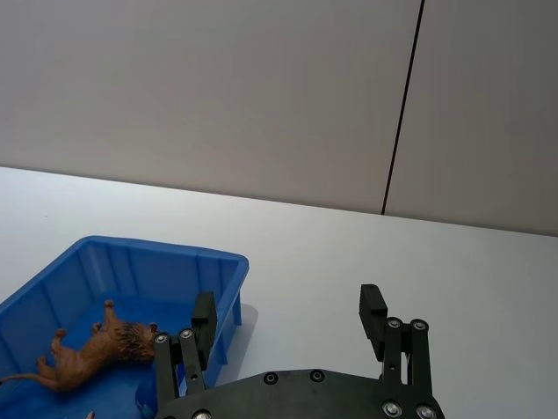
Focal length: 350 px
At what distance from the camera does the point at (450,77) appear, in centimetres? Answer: 44.2 cm.
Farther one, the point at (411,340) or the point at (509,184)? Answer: The point at (509,184).
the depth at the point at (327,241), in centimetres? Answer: 48.3 cm.
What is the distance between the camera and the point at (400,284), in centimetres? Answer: 41.0 cm.
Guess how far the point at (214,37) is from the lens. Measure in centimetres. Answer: 47.8 cm.
